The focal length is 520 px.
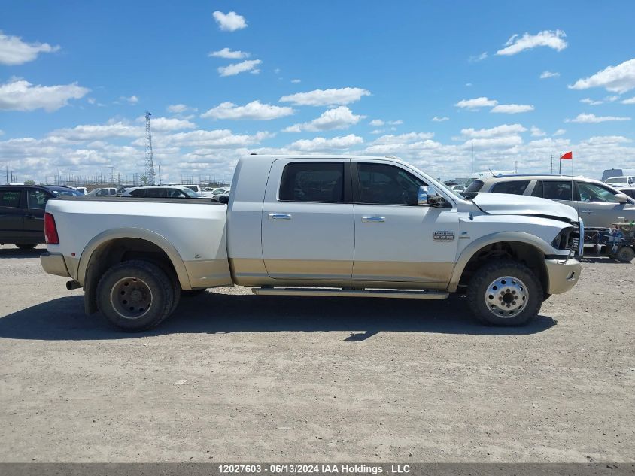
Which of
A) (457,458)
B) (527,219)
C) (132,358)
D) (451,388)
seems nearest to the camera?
(457,458)

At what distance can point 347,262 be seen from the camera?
6.10 metres

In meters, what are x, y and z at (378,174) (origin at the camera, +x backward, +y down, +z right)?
(-6.25, -0.78, 0.73)

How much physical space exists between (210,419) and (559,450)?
244 cm

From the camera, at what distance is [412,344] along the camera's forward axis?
554cm

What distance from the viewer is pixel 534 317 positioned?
6.51 meters

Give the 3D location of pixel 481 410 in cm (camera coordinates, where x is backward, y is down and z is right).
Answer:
(-399, 133, 127)

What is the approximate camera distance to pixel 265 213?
609 cm

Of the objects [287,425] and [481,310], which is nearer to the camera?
[287,425]

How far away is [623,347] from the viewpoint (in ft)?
18.0

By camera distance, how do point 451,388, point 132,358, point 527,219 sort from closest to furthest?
point 451,388, point 132,358, point 527,219

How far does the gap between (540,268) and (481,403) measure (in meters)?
2.78

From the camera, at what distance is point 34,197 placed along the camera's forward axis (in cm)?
1320

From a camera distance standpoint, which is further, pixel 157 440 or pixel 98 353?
pixel 98 353

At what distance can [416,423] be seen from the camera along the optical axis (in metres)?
3.76

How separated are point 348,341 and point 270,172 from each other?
2.24 metres

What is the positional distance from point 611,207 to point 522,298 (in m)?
7.90

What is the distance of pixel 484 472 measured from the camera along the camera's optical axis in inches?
124

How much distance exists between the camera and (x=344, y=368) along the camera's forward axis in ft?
15.9

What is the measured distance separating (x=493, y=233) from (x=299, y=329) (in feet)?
8.32

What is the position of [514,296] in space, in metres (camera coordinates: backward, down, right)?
(-6.08, 0.69, 2.33)

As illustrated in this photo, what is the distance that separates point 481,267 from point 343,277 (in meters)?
1.66

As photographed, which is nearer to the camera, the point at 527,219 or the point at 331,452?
the point at 331,452
